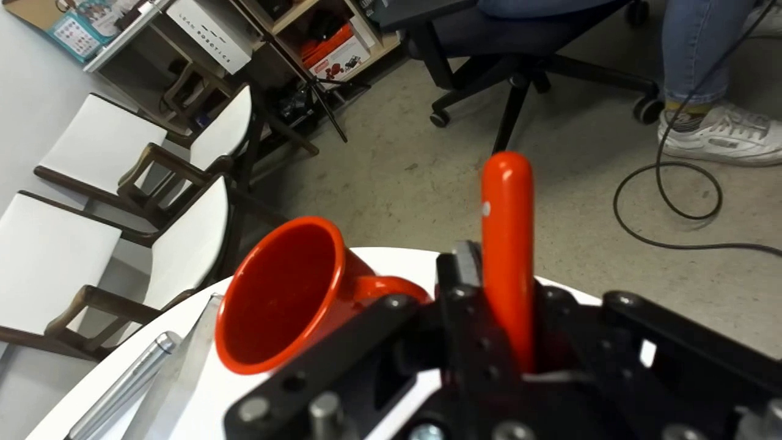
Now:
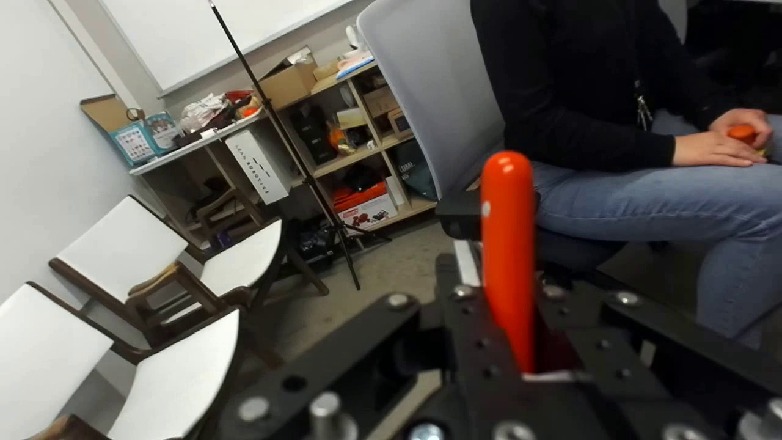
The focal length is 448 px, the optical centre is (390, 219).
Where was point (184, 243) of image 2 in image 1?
[163, 131]
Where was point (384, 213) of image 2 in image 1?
[356, 59]
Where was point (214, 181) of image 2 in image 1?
[177, 64]
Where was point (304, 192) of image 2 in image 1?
[270, 54]
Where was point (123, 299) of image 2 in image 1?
[115, 191]
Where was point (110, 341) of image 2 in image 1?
[118, 231]
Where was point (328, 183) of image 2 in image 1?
[291, 38]
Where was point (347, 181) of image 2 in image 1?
[310, 32]
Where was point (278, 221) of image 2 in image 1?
[246, 88]
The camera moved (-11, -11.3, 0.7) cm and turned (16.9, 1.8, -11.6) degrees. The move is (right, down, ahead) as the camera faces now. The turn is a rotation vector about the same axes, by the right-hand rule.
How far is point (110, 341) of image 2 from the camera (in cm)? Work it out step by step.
In image 1: (118, 231)
Lens distortion: small
With the camera's turn undone = (118, 231) rotated by (-16.9, -1.8, 11.6) degrees = (78, 308)
Disparity in y = 308 − 341 = -33 px
Pixels from centre = 308 − 219 = 89 px
Depth = (focal length × move down − pixels from centre × move ahead) ÷ disparity = (448 × (-11.3) − 89 × 0.7) ÷ (-33) = (-5062.4 − 62.3) ÷ (-33) = -5124.7 ÷ (-33) = 155.3 cm
